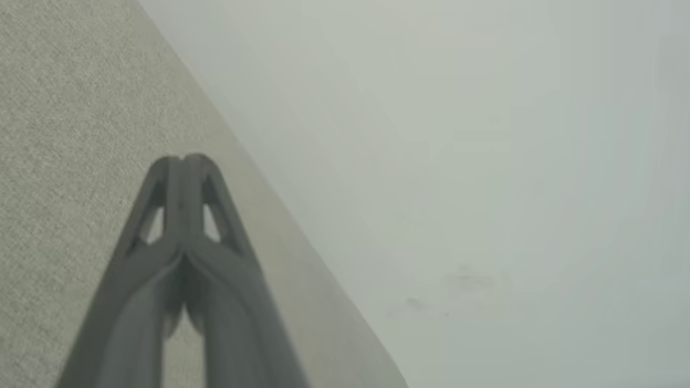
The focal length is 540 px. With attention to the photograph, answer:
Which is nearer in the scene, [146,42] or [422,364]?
[146,42]

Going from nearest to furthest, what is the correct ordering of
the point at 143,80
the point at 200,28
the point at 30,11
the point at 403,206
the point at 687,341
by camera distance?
the point at 30,11 → the point at 143,80 → the point at 200,28 → the point at 403,206 → the point at 687,341

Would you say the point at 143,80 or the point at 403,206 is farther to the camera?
the point at 403,206

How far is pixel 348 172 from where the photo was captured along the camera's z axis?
0.809 meters

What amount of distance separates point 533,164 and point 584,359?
0.487 meters

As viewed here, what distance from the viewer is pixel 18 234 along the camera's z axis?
7.57 inches

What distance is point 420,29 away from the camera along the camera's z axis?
2.177 feet

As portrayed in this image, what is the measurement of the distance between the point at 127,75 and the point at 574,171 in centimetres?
67.7

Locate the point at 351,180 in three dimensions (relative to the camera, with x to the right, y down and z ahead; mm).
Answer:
(9, -21, 821)

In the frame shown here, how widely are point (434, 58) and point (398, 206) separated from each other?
0.818 ft

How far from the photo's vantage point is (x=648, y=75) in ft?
2.394

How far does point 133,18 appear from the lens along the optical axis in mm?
340

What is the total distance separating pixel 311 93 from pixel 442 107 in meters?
0.168

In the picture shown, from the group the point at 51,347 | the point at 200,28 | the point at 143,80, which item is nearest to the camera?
the point at 51,347

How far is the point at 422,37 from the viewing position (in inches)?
26.38

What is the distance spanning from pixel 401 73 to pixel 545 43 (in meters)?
0.163

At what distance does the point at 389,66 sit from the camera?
0.694 m

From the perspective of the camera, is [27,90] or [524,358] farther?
[524,358]

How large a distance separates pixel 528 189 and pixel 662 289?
32.1cm

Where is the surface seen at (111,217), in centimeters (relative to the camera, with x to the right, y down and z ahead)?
(-11.1, 1.2, 24.8)

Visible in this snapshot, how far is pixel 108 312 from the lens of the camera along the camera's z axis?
0.069m

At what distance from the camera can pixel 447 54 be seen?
2.263 feet

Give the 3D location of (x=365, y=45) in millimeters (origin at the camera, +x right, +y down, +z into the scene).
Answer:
(27, -181, 672)
